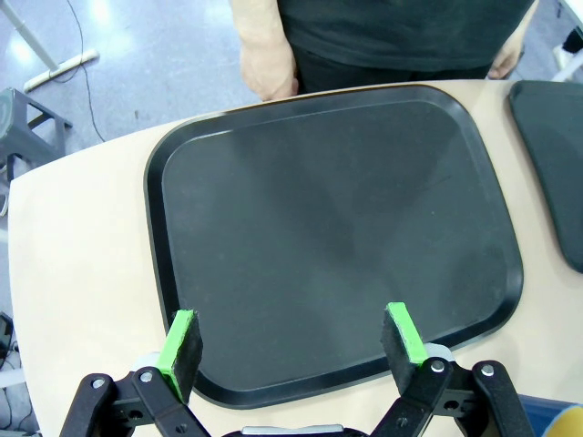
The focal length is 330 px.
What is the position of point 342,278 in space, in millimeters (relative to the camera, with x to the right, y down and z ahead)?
(44, 47, 282)

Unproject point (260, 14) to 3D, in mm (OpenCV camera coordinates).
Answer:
(-36, -251, 338)

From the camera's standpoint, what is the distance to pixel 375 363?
26.4 cm

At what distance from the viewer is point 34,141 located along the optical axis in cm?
95.4

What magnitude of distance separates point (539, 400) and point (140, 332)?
358 mm

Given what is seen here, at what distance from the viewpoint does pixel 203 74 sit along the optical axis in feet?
4.254

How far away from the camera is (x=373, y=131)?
0.315m

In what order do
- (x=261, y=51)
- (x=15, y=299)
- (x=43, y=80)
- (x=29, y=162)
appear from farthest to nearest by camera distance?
(x=43, y=80) → (x=29, y=162) → (x=261, y=51) → (x=15, y=299)

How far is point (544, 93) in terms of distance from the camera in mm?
347

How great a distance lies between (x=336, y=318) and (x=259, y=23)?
345mm

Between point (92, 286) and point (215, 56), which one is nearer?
point (92, 286)

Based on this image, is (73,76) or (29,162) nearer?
(29,162)

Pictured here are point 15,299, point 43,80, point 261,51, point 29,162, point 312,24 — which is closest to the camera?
point 15,299

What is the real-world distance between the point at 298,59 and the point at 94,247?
1.159ft

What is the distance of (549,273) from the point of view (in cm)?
29.4

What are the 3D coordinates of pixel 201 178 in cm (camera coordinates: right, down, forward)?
(-8.3, -4.2, 29.7)

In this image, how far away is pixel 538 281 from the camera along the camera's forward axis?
0.292 m

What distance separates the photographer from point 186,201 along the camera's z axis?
291 millimetres

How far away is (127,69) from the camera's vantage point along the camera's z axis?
4.274 ft

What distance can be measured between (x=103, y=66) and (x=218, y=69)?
2.030 ft

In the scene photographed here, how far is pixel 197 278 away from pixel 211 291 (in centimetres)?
1.8

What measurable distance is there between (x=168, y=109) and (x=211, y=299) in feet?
3.960
